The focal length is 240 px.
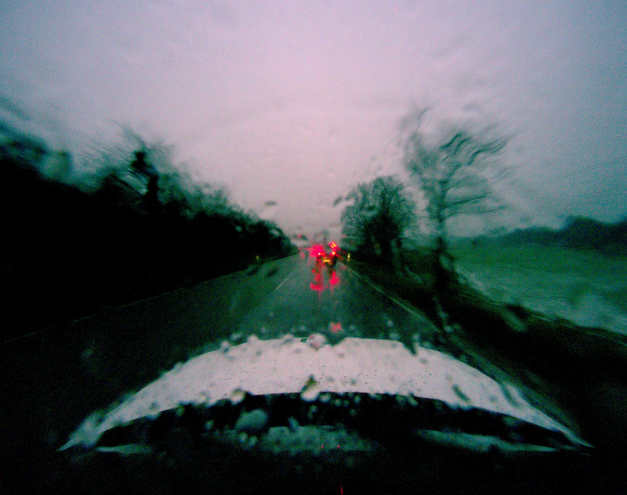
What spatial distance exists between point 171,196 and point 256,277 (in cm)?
971

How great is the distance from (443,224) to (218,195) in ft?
69.0

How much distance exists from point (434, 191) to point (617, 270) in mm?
43394

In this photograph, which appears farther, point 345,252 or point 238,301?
point 345,252

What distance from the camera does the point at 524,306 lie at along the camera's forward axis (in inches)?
631

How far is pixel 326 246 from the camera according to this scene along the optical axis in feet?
63.6

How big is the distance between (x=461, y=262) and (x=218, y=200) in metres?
22.0

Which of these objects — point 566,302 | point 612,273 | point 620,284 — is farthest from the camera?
point 612,273

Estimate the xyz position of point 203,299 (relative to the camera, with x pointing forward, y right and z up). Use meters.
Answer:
(7.55, -3.46, -1.60)

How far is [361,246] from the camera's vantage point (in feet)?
149

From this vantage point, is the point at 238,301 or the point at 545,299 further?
the point at 545,299

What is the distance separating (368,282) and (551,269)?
43.5m

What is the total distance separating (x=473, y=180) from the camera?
10.6m

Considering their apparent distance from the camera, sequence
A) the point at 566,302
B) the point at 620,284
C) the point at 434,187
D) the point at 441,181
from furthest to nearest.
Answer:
the point at 620,284
the point at 566,302
the point at 434,187
the point at 441,181

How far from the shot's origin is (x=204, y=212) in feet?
69.2

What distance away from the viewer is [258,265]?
72.6ft

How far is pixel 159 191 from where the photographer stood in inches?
653

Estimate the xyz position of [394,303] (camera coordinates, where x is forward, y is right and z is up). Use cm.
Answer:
(674, 229, -157)

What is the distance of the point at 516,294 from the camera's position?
19.7m

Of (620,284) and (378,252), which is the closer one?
(620,284)

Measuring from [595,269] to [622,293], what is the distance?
22.1 m

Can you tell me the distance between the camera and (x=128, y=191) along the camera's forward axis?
13073 mm

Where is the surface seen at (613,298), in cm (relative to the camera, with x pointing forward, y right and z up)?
(1756, 2231, -375)
